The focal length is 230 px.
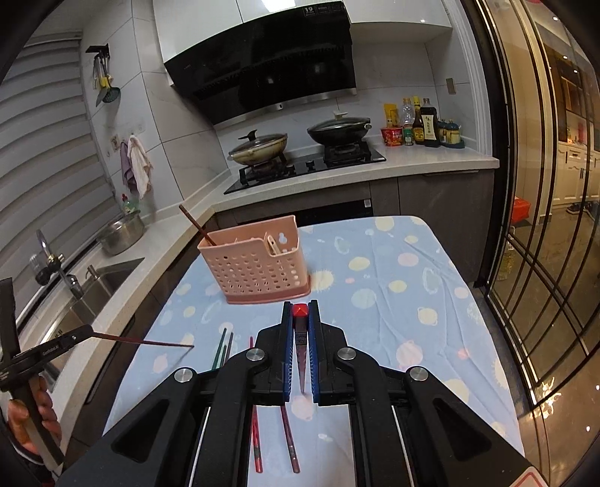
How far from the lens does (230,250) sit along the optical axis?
0.39 meters

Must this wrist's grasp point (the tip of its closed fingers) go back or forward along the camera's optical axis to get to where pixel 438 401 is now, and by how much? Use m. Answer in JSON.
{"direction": "back", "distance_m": 0.084}

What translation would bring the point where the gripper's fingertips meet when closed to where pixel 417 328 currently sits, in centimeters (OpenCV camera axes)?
(18.0, 8.3, 18.9)

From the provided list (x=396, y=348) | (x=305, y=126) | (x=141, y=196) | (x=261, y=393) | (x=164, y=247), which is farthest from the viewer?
(x=305, y=126)

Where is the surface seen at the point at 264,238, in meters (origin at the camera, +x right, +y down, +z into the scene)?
(-0.069, -0.026, 0.430)

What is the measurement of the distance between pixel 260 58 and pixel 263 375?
3.921ft

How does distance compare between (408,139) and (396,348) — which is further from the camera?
(408,139)

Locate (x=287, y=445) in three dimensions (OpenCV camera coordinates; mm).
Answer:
(-17, 243, 217)

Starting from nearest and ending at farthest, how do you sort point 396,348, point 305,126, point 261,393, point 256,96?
1. point 261,393
2. point 396,348
3. point 256,96
4. point 305,126

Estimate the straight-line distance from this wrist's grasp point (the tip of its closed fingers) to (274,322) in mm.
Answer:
292

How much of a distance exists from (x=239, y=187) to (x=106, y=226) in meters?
0.76

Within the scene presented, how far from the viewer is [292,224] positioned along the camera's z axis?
417 millimetres

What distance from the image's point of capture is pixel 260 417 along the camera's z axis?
0.844 ft

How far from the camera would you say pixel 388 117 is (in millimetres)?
1133

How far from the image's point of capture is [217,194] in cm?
108.2

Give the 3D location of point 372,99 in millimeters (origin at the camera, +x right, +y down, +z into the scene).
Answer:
(420, -901, 1117)

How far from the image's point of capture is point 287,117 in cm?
123.3

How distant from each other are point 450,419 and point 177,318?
54.5cm

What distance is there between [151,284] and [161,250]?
0.16 meters

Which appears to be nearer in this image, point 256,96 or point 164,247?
point 164,247

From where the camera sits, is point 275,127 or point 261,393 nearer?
point 261,393

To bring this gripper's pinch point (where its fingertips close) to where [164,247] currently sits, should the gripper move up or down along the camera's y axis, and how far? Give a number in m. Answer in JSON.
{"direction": "up", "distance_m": 0.052}

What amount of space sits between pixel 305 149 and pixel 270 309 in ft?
3.85

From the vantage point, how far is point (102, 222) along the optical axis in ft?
2.89

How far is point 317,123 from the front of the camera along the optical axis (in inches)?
48.78

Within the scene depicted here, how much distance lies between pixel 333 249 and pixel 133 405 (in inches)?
22.13

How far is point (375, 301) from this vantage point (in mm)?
389
